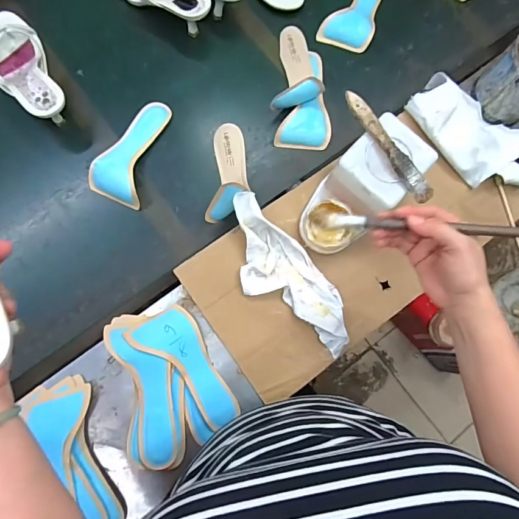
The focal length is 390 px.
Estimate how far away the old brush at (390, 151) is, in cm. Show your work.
Edges: (350, 91), (427, 201)
Actual size parallel to the image plane: about 17.7 cm
Size in pixels = sqrt((427 - 350)^2 + (201 - 91)^2) = 134 px
Depth = focal length * actual size / size in pixels = 390 * 17.7 / 134 = 51.5 cm
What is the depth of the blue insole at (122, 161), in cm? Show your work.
Edges: (155, 102), (120, 204)
Actual size parallel to the image plane: about 17.5 cm
Size in pixels = sqrt((155 - 120)^2 + (204 - 102)^2) = 108 px
Depth = focal length * actual size / size in pixels = 390 * 17.5 / 108 = 63.2 cm
